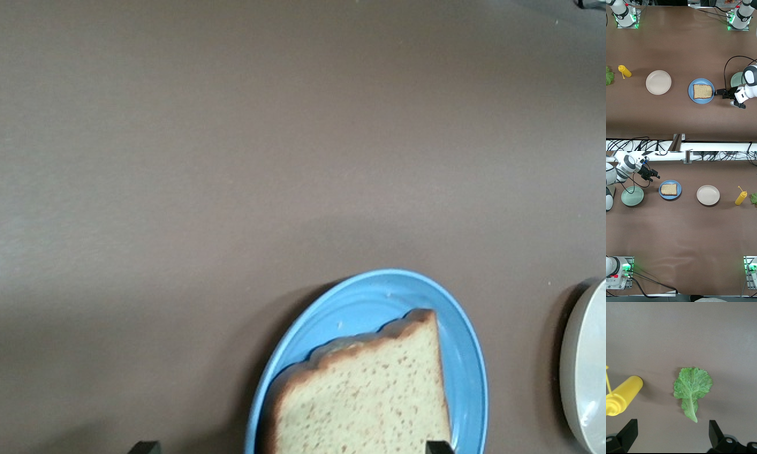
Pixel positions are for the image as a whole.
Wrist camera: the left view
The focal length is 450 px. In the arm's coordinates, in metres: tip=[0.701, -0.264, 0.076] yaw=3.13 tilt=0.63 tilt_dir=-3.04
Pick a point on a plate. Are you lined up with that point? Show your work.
Plate: at (342, 317)
Spot straight below the gripper: (206, 399)
Error right in the picture ~ 0.087 m
Error up in the picture ~ 0.037 m
Picture right, in the arm's axes = (cos(yaw), sin(yaw)) = (cos(3.13), sin(3.13)) = (-1.000, 0.012)
Picture up, in the arm's axes = (-sin(yaw), cos(yaw)) = (-0.012, -1.000)
Move = error right * picture right + error up * picture up = 0.087 * (-1.000, 0.012) + 0.037 * (-0.012, -1.000) = (-0.087, -0.036) m
Goal = tip + move = (0.701, -0.264) + (-0.087, -0.036) = (0.614, -0.300) m
Distance to move = sqrt((-0.087)**2 + (-0.036)**2) = 0.094 m
Lined up (within 0.02 m)? 0.094 >= 0.02, so no
